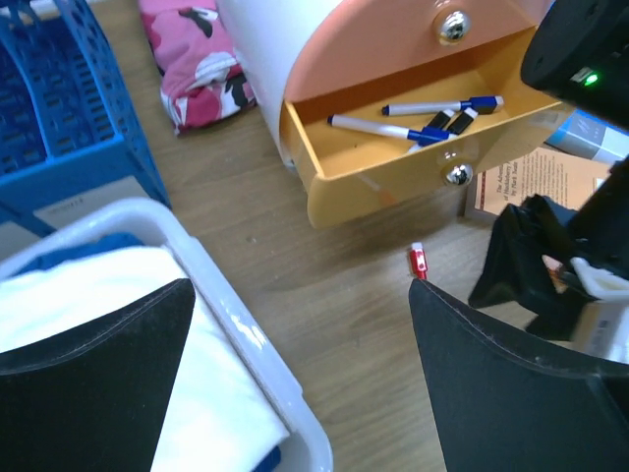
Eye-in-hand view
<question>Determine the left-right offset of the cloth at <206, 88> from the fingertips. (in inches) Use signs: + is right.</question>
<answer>-4.8</answer>
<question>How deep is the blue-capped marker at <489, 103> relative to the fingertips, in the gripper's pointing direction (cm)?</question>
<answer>23.5</answer>
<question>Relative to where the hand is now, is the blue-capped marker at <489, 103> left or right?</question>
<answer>right</answer>
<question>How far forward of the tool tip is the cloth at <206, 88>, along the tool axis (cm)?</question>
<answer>33.7</answer>
